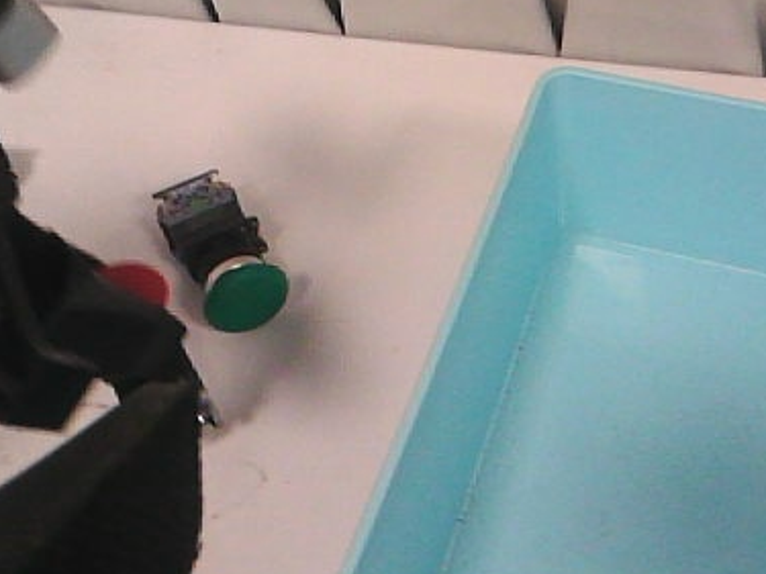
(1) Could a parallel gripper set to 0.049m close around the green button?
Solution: Yes
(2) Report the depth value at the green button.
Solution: 0.445m
